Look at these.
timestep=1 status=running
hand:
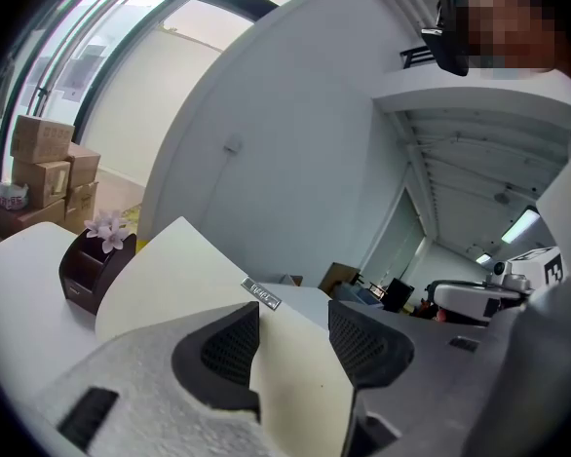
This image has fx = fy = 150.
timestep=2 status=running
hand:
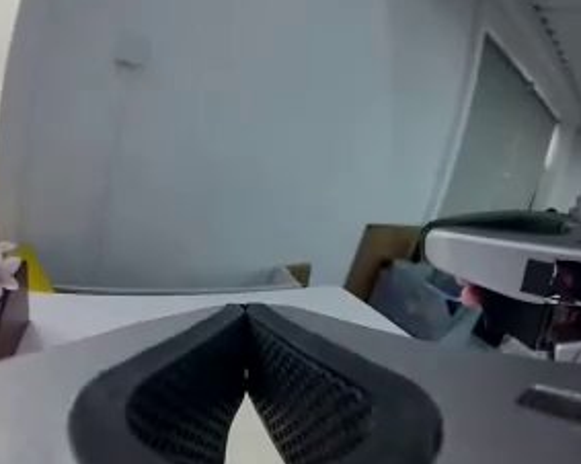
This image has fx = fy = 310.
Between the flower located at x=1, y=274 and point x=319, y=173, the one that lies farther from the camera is point x=319, y=173.
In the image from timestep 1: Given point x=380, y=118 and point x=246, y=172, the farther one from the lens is point x=380, y=118.
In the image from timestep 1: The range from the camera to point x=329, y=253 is 144.5 centimetres.
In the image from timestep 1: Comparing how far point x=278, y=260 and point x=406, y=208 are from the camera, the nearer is point x=278, y=260.
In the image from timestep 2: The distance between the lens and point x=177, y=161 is 100.1 centimetres.
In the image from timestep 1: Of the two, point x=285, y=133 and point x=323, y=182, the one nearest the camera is point x=285, y=133.
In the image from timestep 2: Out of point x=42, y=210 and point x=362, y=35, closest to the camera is point x=42, y=210.
